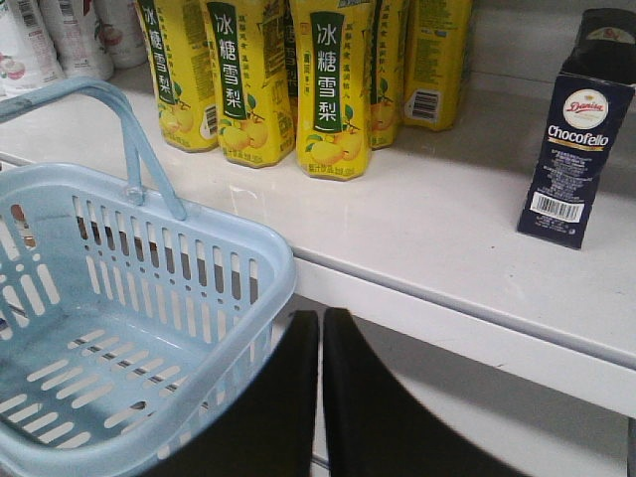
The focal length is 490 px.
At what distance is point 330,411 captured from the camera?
93 millimetres

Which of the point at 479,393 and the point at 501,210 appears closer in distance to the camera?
the point at 501,210

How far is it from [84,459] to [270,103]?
29.2cm

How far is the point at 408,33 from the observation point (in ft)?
1.467

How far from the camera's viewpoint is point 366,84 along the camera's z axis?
0.382 metres

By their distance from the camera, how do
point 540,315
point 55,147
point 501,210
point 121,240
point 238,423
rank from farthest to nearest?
1. point 55,147
2. point 121,240
3. point 501,210
4. point 540,315
5. point 238,423

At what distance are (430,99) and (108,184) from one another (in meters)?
0.304

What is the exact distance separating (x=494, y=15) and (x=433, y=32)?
125 mm

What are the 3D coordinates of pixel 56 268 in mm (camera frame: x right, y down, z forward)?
(-245, 43, 459)

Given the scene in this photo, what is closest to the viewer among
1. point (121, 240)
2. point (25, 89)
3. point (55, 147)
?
point (121, 240)

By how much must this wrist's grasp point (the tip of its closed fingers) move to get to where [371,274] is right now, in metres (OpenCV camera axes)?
(0.037, 0.006, 0.213)

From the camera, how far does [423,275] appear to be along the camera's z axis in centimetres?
32.9

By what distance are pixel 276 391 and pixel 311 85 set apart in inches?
12.82

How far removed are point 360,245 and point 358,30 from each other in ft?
0.506

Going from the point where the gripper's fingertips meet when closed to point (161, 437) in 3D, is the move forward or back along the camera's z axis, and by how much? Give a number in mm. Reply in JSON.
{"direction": "forward", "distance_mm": 106}

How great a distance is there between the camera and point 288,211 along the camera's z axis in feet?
1.285

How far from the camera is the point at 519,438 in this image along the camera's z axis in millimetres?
548

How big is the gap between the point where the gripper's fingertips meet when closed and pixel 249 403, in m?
0.047

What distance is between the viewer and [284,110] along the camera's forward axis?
1.423 feet

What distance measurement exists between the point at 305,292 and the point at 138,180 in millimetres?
160

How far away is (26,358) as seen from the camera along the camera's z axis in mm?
440

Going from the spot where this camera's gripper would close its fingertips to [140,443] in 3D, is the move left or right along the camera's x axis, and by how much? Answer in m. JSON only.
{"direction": "left", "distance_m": 0.079}

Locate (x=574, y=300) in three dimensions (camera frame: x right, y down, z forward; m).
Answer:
(0.161, 0.049, 0.306)

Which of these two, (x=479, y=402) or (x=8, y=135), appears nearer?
(x=8, y=135)

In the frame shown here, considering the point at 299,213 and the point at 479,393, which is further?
the point at 479,393

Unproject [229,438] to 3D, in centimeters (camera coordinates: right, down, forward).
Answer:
(-1.2, 2.9, 6.5)

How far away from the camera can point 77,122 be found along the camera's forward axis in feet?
1.752
